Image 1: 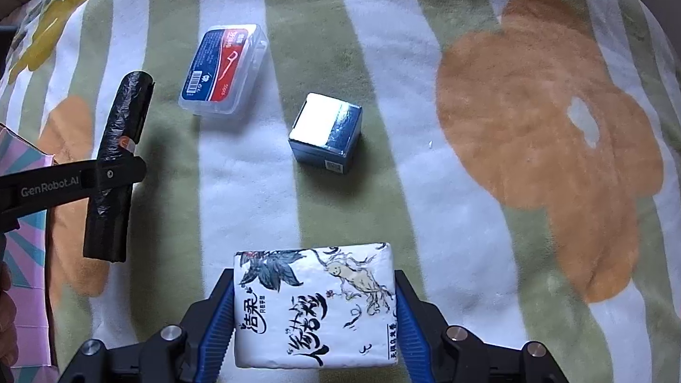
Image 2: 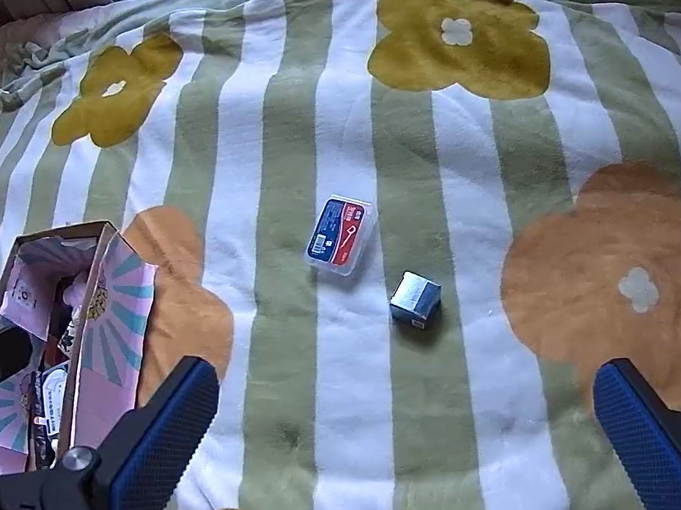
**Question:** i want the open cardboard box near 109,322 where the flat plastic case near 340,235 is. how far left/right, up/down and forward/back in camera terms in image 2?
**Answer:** 229 millimeters to the right; 86 millimeters up; 78 millimeters forward.

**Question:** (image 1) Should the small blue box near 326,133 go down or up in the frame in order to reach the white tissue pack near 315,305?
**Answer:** Down.

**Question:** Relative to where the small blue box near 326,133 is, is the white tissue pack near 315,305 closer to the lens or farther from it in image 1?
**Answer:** Closer.

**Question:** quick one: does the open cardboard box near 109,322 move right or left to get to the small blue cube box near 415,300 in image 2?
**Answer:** Right.

